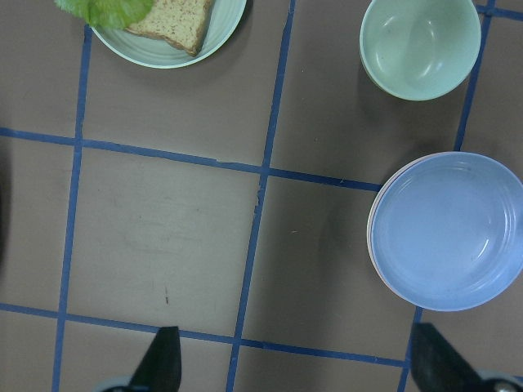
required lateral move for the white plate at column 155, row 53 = Left.
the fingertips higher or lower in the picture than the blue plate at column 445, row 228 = Lower.
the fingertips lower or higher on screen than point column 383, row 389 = Higher.
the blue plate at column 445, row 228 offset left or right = Right: 228 millimeters.
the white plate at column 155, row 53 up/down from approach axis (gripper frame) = Up: 201 millimeters.
